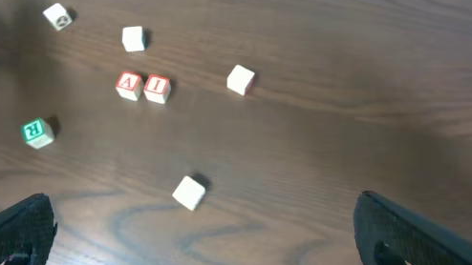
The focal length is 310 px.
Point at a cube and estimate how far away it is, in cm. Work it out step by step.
Position in the image: (158, 88)
Opposite edges: (154, 101), (160, 76)
Apparent size = √((160 - 154)² + (101 - 76)²) = 26 px
Physical size ≈ 4.0 cm
Depth = focal length × physical size / apparent size = 310 × 4.0 / 26 = 47.7 cm
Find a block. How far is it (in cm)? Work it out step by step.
Position in the image: (130, 80)
Opposite edges: (125, 97), (133, 73)
Apparent size = √((133 - 125)² + (97 - 73)²) = 25 px
Physical size ≈ 3.8 cm
Depth = focal length × physical size / apparent size = 310 × 3.8 / 25 = 47.1 cm
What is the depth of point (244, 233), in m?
0.40
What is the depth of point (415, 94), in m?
0.47
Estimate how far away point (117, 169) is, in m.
0.45
